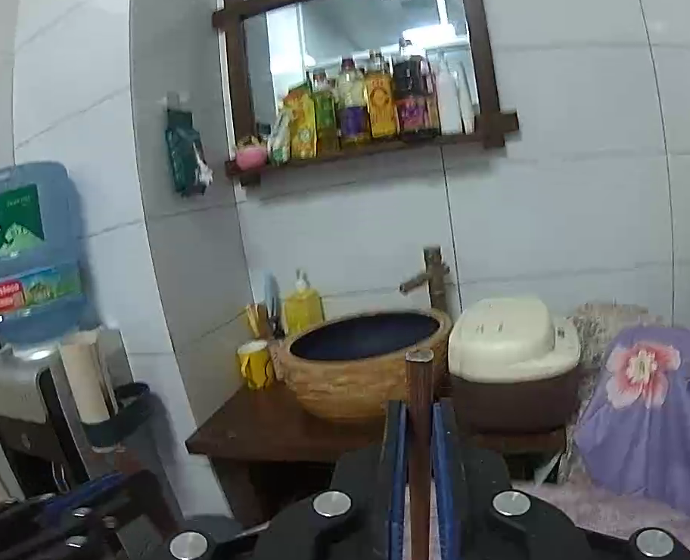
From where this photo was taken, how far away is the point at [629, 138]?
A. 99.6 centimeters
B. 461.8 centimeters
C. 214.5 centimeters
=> A
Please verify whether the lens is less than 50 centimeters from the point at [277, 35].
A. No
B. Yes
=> A
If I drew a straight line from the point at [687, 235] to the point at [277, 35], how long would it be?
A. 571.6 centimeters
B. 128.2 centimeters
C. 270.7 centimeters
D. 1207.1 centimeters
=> B
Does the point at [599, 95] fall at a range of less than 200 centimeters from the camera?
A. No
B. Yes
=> B
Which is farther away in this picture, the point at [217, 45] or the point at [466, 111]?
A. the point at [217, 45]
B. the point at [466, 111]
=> A
